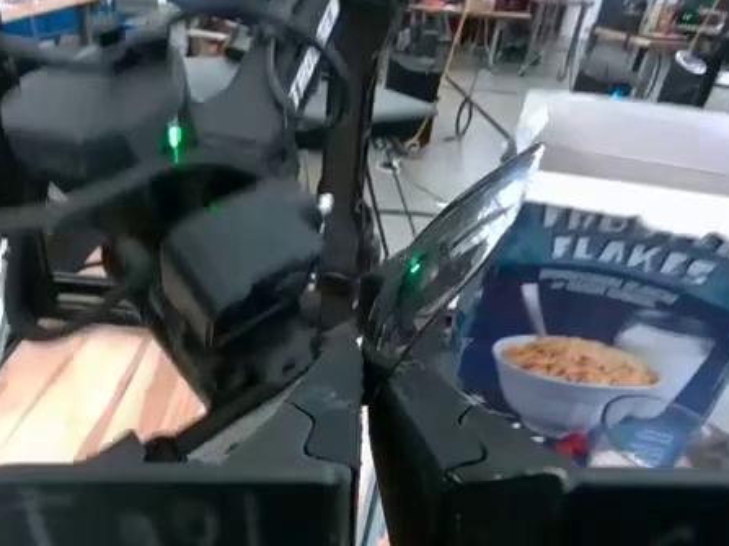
[request] What's the range from the camera to the spot at (250,349) in inches? Just the number.
[reply] 8.1
[request] Along the camera's depth axis, how much farther is the spot at (26,181) than the spot at (631,535) in inches? Just the number.
[reply] 18.8
[request] is the camera less than 10 inches away from the spot at (157,167)
Write 1 for yes and 0 for no.
[reply] 1
[request] How much is the distance from the spot at (641,390) to the spot at (692,431) in inches? Just the number.
[reply] 1.9
[request] Say how far the spot at (250,349) is from the spot at (631,535). (Unit: inches) Just the number.
[reply] 7.2
[request] Between the spot at (641,390) and the spot at (336,380), which is nearer the lens?
[reply] spot at (336,380)
[request] I need to know: is the spot at (692,431) over 9 inches from the camera? Write 1 for yes and 0 for no.
[reply] 1
